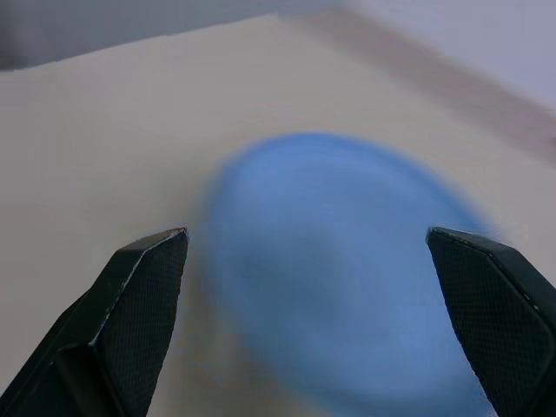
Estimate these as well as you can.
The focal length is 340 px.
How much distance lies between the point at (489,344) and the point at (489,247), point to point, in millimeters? 22 millimeters
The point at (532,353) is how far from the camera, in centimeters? 6.1 centimeters
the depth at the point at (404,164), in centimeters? 25.9 centimeters
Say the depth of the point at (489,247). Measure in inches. 3.1 inches
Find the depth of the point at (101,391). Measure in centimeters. 5.9 centimeters
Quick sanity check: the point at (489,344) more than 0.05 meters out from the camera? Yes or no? yes
